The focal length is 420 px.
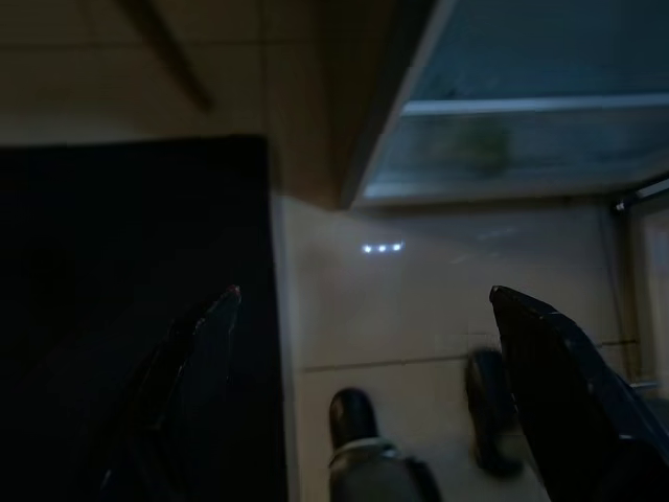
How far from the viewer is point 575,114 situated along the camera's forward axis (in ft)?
1.415

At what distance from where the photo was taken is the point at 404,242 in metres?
0.696

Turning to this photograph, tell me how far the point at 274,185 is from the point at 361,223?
15.6 centimetres

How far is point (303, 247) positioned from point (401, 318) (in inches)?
7.70

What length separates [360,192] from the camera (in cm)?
58.8

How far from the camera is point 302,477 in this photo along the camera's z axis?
619 millimetres

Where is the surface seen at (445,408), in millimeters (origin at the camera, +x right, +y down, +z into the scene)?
(172, 247, 655)

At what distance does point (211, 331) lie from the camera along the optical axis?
9.0 cm

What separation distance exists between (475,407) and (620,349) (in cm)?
27.4

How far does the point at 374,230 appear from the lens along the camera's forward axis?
69.3 cm

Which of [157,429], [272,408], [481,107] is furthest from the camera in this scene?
[272,408]

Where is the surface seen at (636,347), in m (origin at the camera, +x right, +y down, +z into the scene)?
(0.499, 0.160, 0.689)

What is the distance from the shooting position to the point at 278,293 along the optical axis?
0.662 metres

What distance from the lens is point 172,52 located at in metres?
0.588

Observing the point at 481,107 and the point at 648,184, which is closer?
the point at 481,107

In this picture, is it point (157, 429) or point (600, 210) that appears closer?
point (157, 429)

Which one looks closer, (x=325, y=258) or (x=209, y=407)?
(x=209, y=407)

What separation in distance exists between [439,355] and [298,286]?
252 millimetres

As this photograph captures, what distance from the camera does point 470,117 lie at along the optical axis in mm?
417

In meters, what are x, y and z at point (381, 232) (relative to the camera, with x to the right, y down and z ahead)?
(0.074, -0.031, 0.694)

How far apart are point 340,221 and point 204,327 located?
60.8 centimetres

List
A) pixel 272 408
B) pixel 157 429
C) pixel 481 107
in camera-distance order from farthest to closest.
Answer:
pixel 272 408 → pixel 481 107 → pixel 157 429

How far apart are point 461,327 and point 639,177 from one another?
364 millimetres
